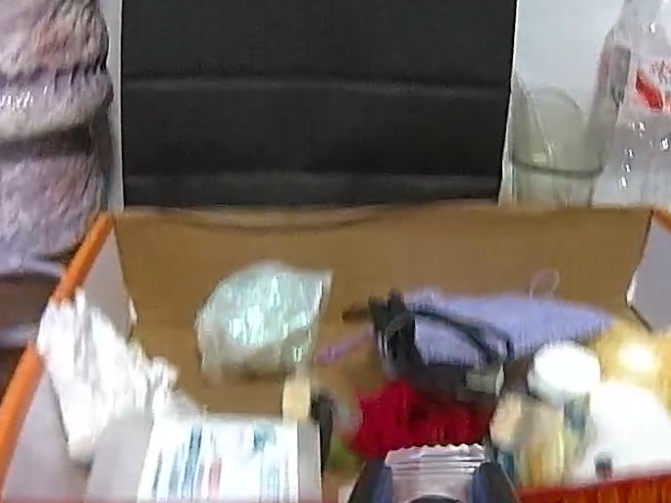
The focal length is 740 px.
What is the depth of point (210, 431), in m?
0.263
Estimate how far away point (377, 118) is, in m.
0.466
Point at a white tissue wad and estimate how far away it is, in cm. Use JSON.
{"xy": [96, 378], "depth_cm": 26.4}
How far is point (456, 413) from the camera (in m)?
0.282
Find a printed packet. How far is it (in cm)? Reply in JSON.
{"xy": [214, 472], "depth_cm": 24.5}
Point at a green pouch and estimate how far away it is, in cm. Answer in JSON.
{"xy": [263, 320], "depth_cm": 33.9}
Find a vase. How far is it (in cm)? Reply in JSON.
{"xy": [23, 133], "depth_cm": 42.4}
